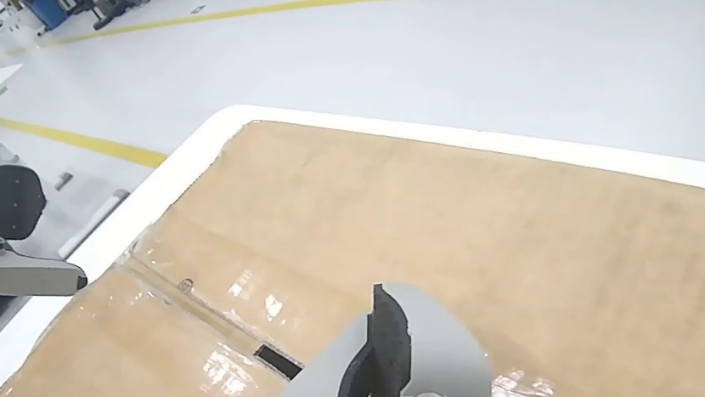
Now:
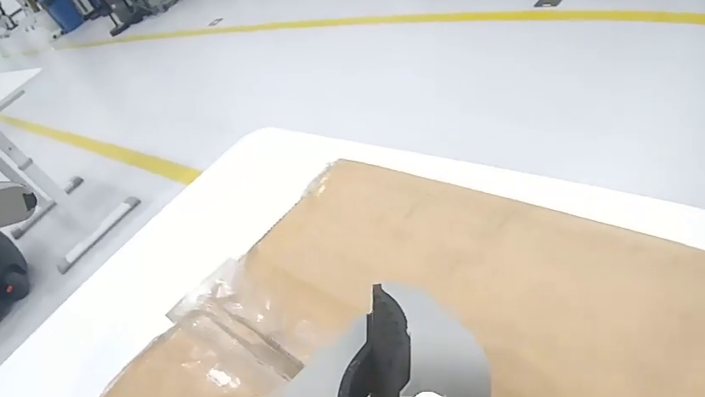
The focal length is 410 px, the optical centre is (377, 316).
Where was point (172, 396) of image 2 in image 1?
[99, 329]
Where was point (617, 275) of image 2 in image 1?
[494, 182]
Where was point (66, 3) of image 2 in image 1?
[48, 0]
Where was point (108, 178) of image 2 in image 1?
[97, 173]
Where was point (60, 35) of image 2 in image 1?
[44, 32]
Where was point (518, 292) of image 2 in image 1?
[405, 207]
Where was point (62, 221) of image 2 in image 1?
[53, 217]
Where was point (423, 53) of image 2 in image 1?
[405, 29]
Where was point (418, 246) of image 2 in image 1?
[323, 178]
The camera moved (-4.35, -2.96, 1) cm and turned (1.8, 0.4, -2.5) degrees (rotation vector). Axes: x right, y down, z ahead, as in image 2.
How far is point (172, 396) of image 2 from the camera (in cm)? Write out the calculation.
Same point in image 1: (99, 329)
Lens distortion: small
Without the rotation = (99, 329) rotated by (-1.8, -0.4, 2.5) degrees = (94, 330)
Disparity in x = 94 - 172 = -78 px
Pixels from centre = 94 - 377 = -283 px
Depth = (focal length × move right - pixels from centre × move ahead) / disparity = (410 × (-4.35) - (-283) × 1) / (-78) = (-1783.5 - (-283)) / (-78) = -1500.5 / (-78) = 19.2 cm
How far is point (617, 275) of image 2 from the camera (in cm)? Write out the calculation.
Same point in image 1: (494, 182)
Lens distortion: too large to triangulate
Depth by eye ≈ 14.8 cm
